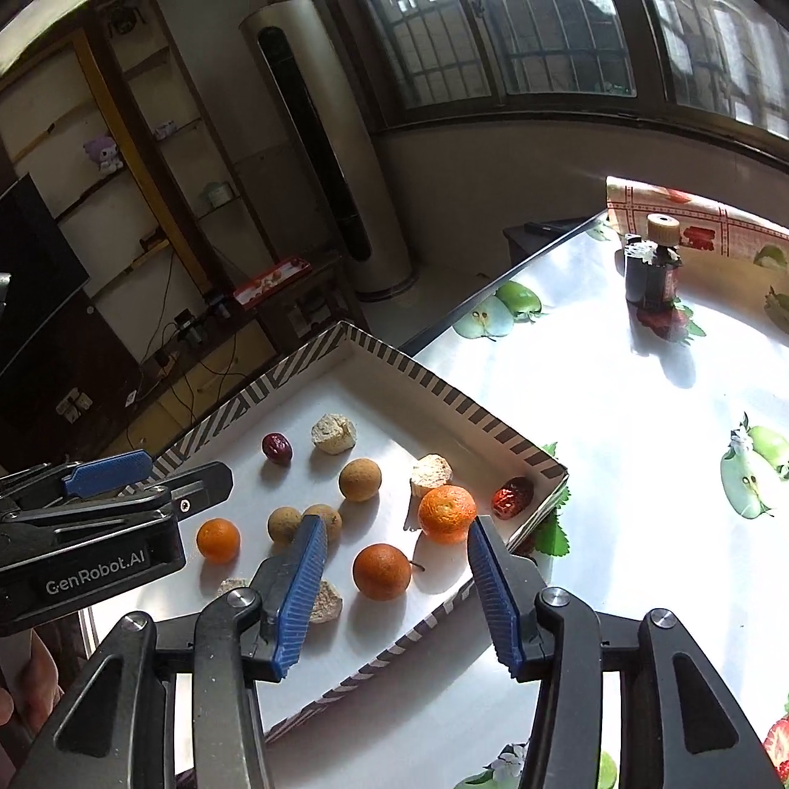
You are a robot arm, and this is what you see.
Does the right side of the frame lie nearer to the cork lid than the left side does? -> yes
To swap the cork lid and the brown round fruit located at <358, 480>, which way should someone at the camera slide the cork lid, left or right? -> left
